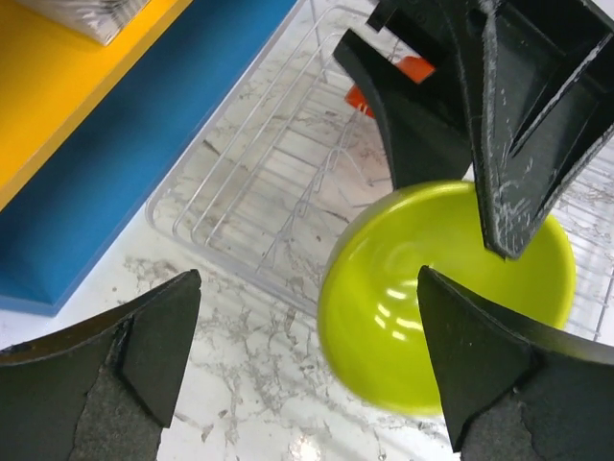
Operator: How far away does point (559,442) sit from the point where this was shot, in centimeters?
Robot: Looks like 6.8 centimeters.
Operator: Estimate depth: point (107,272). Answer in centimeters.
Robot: Roughly 39.4 centimeters.
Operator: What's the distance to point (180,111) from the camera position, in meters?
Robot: About 0.443 meters.
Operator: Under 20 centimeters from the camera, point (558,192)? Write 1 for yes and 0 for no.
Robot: 1
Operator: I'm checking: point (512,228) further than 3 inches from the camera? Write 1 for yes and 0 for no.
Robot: 1
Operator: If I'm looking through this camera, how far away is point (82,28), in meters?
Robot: Estimated at 0.302 meters.
